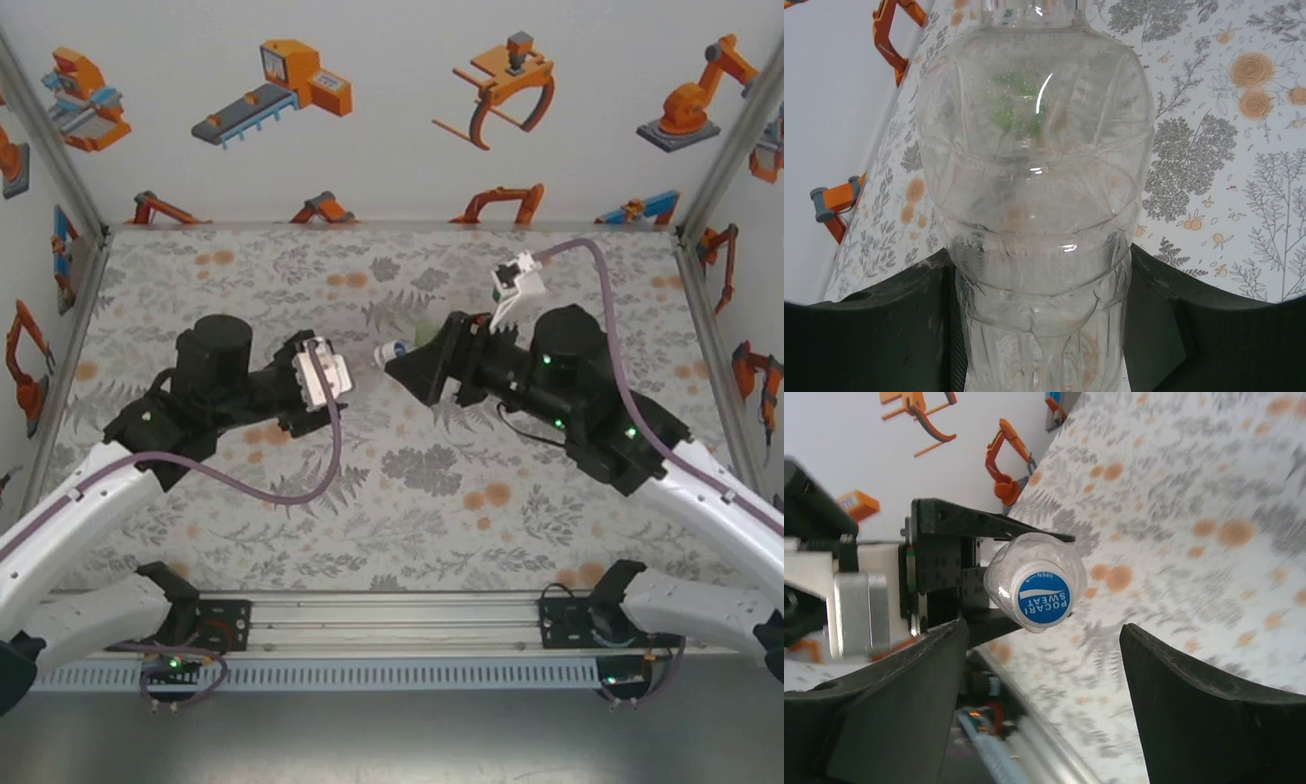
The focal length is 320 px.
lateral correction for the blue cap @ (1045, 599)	right: 1 millimeter
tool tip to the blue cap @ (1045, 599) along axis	9 millimeters
